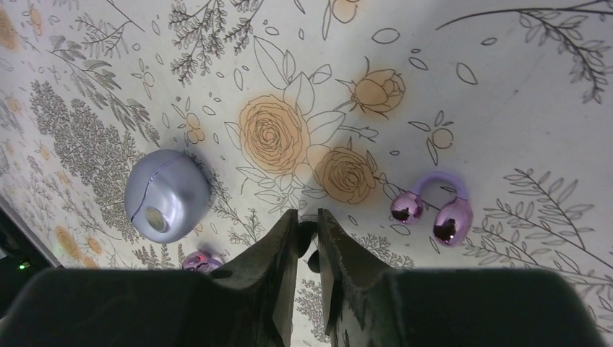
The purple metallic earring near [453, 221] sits 0.11 m from the camera.
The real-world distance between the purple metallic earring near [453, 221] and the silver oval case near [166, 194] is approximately 0.14 m.
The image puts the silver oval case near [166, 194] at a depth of 0.17 m.
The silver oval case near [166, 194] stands 0.03 m high.
